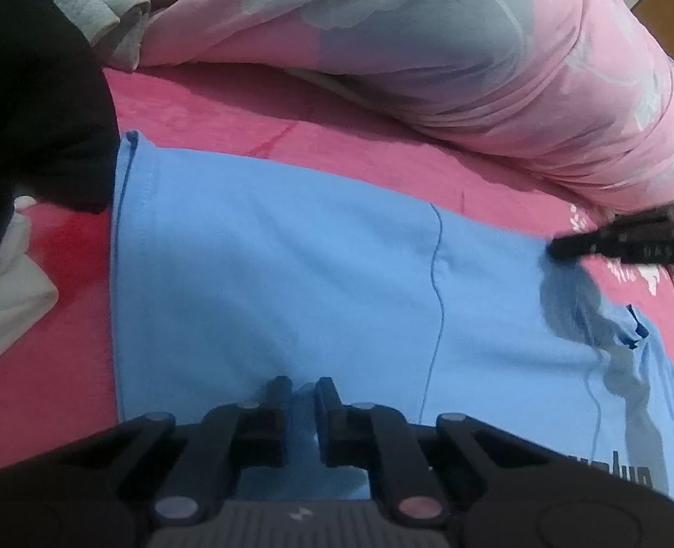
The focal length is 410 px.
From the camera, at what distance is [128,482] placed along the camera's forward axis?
63 millimetres

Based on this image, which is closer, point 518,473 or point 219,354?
point 518,473

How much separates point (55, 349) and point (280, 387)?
8.3cm

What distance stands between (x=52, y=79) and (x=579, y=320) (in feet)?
1.194

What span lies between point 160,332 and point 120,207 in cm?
5.4

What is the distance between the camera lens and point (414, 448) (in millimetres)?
79

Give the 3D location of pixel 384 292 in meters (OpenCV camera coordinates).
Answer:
(0.023, 0.009, 0.195)

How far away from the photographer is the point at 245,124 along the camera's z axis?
0.217 metres

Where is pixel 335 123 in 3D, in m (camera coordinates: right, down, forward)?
(0.000, -0.098, 0.258)

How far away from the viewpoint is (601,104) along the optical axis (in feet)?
0.910

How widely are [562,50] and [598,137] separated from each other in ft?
0.403

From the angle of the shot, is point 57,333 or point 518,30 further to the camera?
point 518,30

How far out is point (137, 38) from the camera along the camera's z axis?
180mm

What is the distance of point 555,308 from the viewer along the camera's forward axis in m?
0.278

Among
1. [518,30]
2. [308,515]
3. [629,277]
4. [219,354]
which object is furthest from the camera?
[629,277]

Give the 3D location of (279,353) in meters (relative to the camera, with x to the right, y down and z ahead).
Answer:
(-0.022, 0.031, 0.159)

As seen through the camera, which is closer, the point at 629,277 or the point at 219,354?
the point at 219,354

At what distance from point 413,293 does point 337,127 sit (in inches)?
4.81

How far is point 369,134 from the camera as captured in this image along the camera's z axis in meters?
0.269

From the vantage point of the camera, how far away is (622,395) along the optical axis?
280mm

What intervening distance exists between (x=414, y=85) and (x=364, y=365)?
7.07 inches

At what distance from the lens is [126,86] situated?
18.8 cm

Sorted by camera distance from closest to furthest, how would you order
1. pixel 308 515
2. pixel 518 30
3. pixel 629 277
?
pixel 308 515
pixel 518 30
pixel 629 277
